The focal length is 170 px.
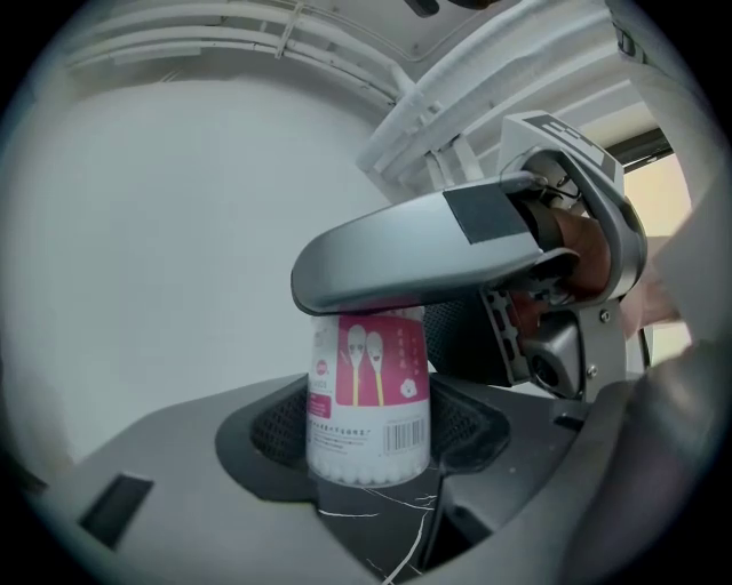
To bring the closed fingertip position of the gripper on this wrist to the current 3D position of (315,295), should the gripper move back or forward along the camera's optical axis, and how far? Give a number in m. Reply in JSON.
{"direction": "back", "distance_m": 0.059}

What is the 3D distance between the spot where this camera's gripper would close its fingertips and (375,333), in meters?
0.057

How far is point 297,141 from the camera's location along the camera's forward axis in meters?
0.780

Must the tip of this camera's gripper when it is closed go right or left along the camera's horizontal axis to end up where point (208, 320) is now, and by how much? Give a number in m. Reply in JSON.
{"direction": "left", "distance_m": 0.555}

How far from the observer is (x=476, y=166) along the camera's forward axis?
2.297 feet

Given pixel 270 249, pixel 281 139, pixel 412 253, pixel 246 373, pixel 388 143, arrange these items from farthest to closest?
pixel 388 143 > pixel 281 139 > pixel 270 249 > pixel 246 373 > pixel 412 253

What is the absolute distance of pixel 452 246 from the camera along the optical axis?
0.044m

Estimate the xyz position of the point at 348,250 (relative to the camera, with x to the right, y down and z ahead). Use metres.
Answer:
(-0.005, -0.012, 0.050)

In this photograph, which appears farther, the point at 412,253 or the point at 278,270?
the point at 278,270

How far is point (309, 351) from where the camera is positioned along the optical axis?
26.00 inches

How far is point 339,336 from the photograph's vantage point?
0.246 ft

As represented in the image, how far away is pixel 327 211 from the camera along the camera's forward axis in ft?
2.673

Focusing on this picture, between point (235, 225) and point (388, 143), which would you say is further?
point (388, 143)

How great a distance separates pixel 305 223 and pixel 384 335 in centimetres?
80.0

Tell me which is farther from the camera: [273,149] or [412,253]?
[273,149]

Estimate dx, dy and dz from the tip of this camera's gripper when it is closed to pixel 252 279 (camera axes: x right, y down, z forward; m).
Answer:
(-0.435, -0.098, 0.477)

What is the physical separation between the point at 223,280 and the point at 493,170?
1.510m

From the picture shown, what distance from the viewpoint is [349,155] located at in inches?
38.37

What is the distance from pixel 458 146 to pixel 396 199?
532mm

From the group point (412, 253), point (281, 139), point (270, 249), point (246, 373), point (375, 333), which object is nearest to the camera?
point (412, 253)

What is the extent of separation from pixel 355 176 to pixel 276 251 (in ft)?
2.317

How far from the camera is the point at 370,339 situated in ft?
0.208

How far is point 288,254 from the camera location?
68.1cm

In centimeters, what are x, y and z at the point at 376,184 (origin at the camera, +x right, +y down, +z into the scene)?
(7.9, -72.4, 106.4)

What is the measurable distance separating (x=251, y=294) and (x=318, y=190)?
60.9 cm

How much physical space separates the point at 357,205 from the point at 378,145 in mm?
407

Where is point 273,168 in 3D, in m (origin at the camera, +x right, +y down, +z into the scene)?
(-0.447, -0.603, 0.687)
